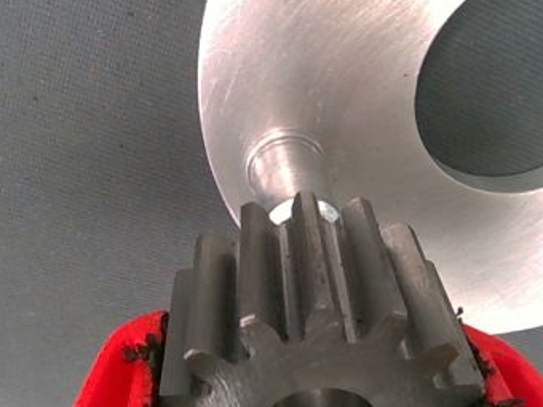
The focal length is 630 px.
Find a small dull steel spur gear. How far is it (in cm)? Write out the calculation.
Position in the image: (321, 369)
Endpoints: (160, 389), (458, 325)
Size in pixels = sqrt((458 - 160)**2 + (389 - 325)**2) = 305 px
Real size ~ 3.7 cm
Depth = focal length * real size / size in pixels = 630 * 3.7 / 305 = 7.6 cm
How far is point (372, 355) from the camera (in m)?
0.07
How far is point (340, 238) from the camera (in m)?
0.08
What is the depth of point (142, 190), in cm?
14.2
